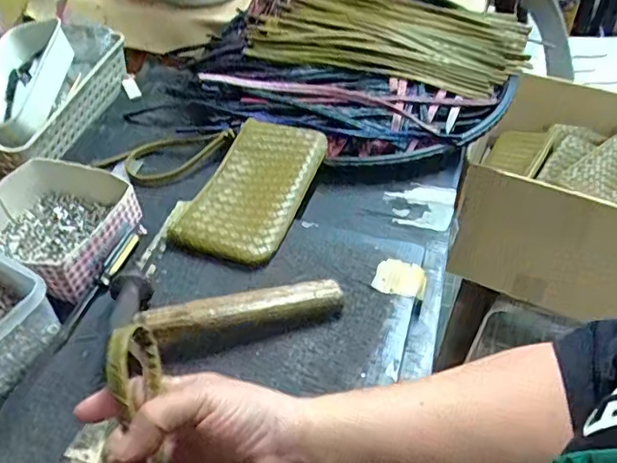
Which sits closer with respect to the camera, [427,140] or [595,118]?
[427,140]

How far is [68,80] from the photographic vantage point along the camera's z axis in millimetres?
738

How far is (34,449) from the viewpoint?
1.394 ft

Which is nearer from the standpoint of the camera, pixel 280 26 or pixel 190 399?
pixel 190 399

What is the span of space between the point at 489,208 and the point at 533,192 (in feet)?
0.23

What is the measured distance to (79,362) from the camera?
0.47m

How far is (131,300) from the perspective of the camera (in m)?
0.49

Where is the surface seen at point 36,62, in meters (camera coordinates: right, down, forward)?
(-0.365, -0.226, 0.745)

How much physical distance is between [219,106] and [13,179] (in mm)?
255

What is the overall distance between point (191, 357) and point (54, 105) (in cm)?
43.8

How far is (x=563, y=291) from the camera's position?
90.6 centimetres

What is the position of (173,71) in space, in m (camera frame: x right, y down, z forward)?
(-0.197, -0.235, 0.815)

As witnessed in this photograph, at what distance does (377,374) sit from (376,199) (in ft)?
0.79

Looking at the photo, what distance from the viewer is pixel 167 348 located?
45.6 centimetres

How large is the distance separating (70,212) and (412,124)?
0.41 meters

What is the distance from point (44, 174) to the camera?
624mm

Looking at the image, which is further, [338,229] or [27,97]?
[27,97]

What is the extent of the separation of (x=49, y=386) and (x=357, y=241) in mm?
313

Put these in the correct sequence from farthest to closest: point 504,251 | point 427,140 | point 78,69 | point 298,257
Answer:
point 504,251
point 78,69
point 427,140
point 298,257

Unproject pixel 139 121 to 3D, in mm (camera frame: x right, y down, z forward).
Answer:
(-234, -152, 769)

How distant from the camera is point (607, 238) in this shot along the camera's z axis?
2.624ft

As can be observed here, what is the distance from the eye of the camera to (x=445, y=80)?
74.5 cm

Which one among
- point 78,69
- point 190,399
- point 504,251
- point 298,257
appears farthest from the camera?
point 504,251
